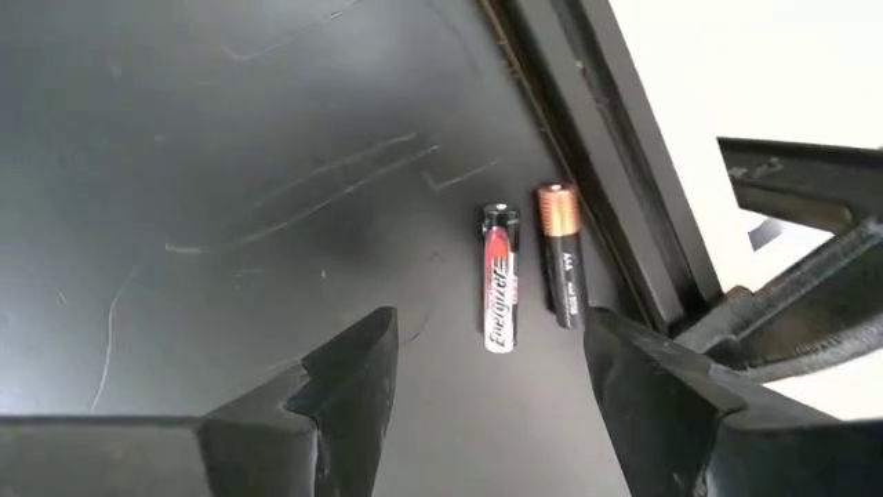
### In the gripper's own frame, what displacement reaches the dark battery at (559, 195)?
0.021 metres to the right, 0.027 metres up and 0.024 metres forward

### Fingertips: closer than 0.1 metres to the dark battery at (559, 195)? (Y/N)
Y

